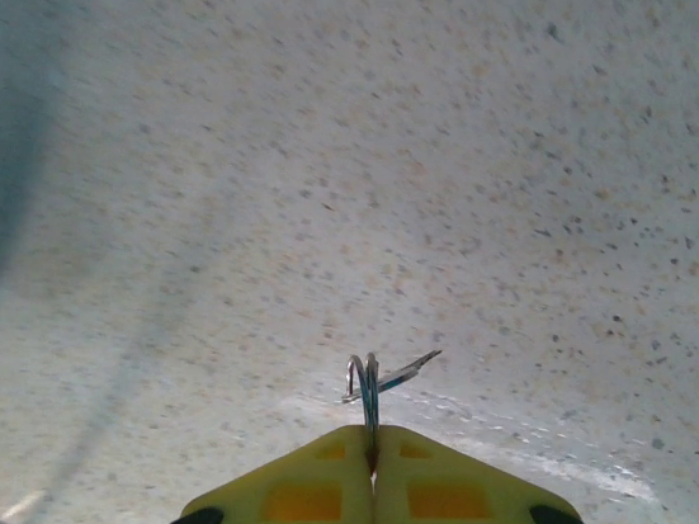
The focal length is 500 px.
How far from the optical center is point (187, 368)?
9.82 inches

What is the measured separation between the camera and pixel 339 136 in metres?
0.20

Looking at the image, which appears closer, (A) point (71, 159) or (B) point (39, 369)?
(A) point (71, 159)

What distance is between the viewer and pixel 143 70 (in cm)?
24.6

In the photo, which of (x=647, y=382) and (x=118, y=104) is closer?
(x=647, y=382)

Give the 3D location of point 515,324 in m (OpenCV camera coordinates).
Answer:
(0.061, 0.023, 0.179)

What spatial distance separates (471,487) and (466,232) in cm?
12.5

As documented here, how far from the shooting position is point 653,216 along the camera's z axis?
0.516 ft

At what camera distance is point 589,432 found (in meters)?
0.17

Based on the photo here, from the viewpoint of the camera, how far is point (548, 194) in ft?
0.56

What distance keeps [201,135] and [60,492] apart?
0.775 ft

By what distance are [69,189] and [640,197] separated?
27.6cm

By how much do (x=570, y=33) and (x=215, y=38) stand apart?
150 mm

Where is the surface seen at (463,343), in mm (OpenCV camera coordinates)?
(44, 31, 188)

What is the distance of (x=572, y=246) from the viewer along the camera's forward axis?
0.17m

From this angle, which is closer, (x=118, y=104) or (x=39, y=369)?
(x=118, y=104)

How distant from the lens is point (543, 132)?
0.557 ft
